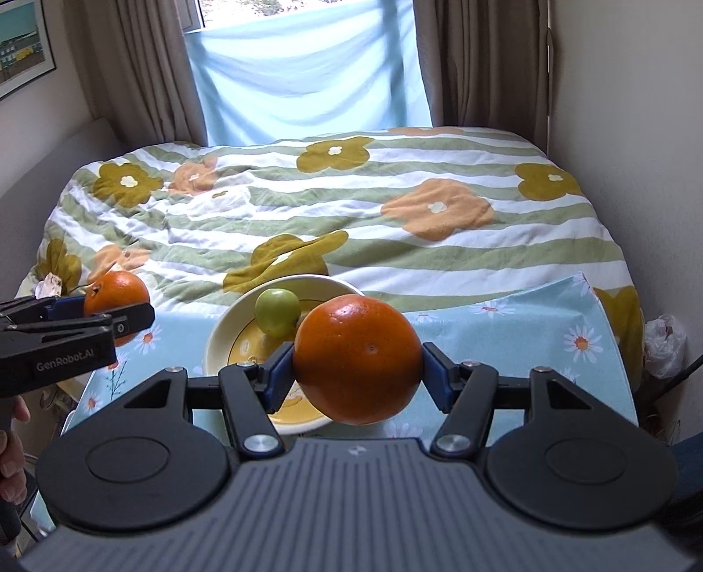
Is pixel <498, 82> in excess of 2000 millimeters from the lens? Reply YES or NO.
NO
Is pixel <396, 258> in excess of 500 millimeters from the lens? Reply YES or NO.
YES
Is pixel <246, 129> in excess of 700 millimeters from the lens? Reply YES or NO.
YES
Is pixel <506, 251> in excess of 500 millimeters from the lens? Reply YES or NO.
YES
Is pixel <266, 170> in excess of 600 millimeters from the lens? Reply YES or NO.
YES
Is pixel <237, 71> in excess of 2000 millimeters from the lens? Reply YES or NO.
NO
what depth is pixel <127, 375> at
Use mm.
roughly 364 millimeters
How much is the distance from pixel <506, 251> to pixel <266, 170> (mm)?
roughly 833 millimeters
